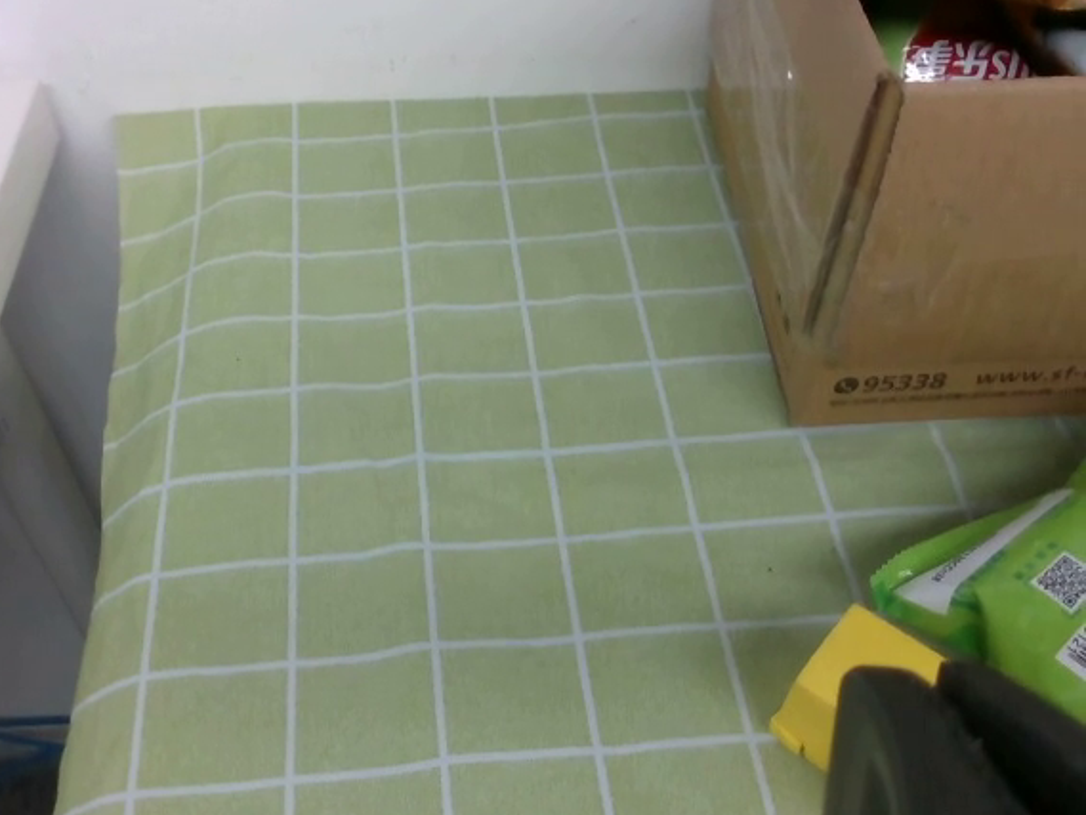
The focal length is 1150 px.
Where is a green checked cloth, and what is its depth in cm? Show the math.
Location: (439, 464)
Edge pixels: (102, 496), (1027, 496)
Size in pixels = 1027 - 102 = 925 px
Real size ~ 35.8 cm
Depth = focal length * real size / size in pixels = 1150 * 35.8 / 925 = 44.5 cm
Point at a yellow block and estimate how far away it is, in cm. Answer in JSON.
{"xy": [850, 644], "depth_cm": 35.4}
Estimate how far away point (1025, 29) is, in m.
0.424
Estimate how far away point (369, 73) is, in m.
0.596
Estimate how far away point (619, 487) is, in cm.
44.0
